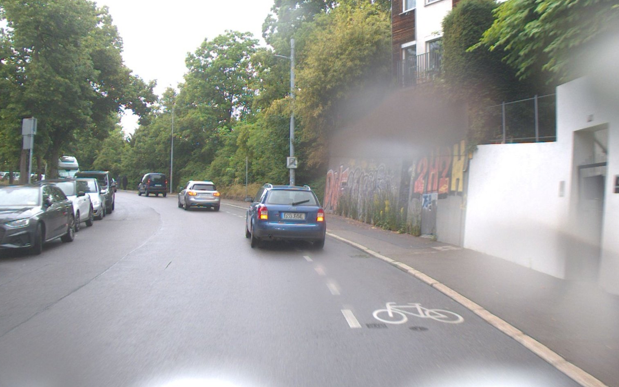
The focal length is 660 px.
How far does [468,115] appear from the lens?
1514 centimetres

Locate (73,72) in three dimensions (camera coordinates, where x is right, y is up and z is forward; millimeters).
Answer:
(-9690, 4724, 27294)

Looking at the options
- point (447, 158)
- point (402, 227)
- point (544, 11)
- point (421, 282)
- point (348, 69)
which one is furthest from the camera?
point (348, 69)

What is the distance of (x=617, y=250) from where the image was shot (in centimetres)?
898

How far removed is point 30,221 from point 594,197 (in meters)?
10.6

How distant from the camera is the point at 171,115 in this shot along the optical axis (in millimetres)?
70762

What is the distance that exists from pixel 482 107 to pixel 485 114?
23 centimetres

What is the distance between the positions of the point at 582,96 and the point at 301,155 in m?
26.2

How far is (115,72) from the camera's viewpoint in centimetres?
3366

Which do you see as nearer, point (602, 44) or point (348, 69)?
point (602, 44)

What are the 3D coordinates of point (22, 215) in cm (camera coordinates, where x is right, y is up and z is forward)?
(-580, -41, 1355)

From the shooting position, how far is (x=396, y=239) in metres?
17.5

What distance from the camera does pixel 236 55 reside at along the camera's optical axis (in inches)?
2288

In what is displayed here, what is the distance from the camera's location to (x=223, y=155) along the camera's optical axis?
178 ft

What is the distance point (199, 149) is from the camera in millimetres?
64437

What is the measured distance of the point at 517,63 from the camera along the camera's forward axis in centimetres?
1571

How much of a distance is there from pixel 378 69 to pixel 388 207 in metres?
10.8

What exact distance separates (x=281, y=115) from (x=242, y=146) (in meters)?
12.5

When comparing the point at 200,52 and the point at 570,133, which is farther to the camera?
the point at 200,52

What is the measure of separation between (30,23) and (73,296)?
19820mm

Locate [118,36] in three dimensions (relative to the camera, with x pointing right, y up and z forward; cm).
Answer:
(-1078, 845, 3747)

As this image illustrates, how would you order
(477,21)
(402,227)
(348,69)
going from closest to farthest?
(477,21)
(402,227)
(348,69)

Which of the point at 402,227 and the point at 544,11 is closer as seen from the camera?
the point at 544,11
